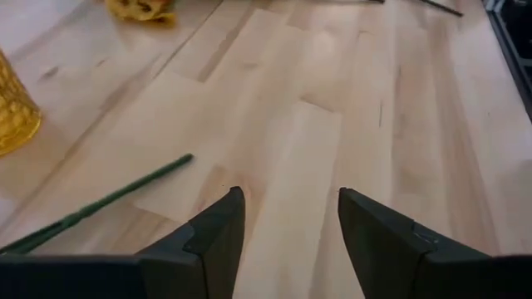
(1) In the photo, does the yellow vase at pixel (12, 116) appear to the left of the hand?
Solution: Yep.
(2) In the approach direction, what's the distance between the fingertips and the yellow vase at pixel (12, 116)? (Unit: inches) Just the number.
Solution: 3.2
